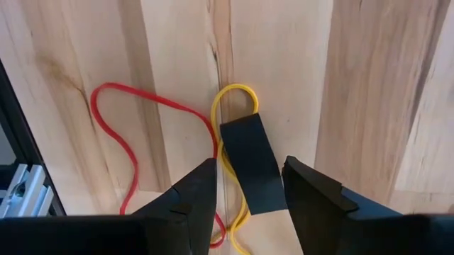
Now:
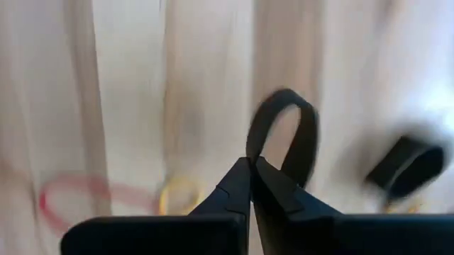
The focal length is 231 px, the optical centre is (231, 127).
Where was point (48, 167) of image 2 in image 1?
[93, 65]
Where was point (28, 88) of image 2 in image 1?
out of view
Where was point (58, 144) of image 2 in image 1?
[99, 37]
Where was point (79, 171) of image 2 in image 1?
[123, 70]
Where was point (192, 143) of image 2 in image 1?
[250, 31]
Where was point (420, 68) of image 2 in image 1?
out of view
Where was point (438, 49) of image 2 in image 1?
out of view
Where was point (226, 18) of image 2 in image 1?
out of view
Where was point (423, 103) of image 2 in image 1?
out of view
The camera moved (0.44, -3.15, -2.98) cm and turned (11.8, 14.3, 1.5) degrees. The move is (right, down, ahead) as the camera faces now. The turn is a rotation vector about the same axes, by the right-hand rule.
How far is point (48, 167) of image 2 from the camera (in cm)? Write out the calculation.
Same point in image 1: (93, 65)
Lens distortion: small
Corrected for the turn = (93, 65) rotated by (-11.8, -14.3, -1.5) degrees = (5, 112)
Disparity in y = 112 − 167 = -55 px
Pixels from centre = 112 − 127 = -15 px
Depth = (focal length × move down − pixels from centre × move ahead) / disparity = (231 × (-3.15) − (-15) × (-2.98)) / (-55) = (-727.65 − 44.7) / (-55) = -772.35 / (-55) = 14.0 cm
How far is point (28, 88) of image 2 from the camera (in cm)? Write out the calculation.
Same point in image 1: out of view, so can't triangulate
Depth ≈ 12.7 cm
